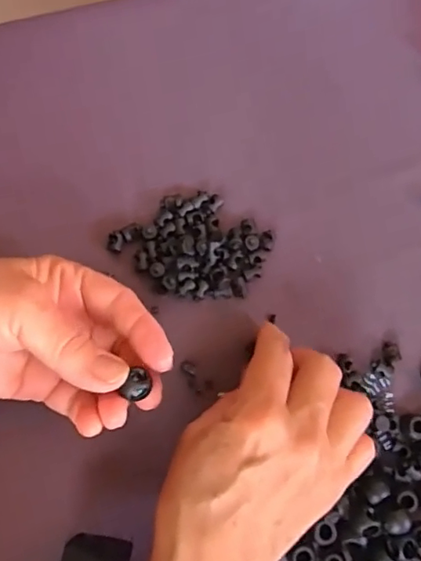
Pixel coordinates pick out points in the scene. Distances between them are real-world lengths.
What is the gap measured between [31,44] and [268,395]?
265 millimetres

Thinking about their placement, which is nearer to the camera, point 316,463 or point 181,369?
point 316,463

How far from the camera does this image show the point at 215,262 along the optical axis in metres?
0.308

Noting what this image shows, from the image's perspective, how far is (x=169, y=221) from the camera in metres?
0.313

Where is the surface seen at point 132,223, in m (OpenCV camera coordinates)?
(-0.045, -0.033, 0.312)

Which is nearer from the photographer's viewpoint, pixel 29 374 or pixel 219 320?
pixel 29 374

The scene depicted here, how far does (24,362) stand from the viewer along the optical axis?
257mm

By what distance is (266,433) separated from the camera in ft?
0.745

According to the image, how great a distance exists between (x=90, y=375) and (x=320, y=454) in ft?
0.349

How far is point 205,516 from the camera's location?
8.77 inches

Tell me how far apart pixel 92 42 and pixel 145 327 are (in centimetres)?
20.9

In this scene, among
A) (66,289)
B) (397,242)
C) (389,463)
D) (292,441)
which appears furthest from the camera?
(397,242)

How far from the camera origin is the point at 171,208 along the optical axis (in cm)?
31.6

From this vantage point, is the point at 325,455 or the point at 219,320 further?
the point at 219,320

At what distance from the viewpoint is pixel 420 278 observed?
1.087 ft

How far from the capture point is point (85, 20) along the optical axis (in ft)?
1.133

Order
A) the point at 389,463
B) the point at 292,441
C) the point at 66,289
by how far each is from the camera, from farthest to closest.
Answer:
the point at 389,463
the point at 66,289
the point at 292,441

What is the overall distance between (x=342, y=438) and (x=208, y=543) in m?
0.077

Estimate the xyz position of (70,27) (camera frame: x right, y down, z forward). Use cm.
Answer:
(-8.9, -16.1, 34.4)

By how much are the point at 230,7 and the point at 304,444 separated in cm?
27.7

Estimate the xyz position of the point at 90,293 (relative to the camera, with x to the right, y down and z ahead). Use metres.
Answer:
(-0.057, 0.006, 0.258)

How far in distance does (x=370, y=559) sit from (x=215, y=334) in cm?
14.3

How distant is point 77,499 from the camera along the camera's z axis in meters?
0.295
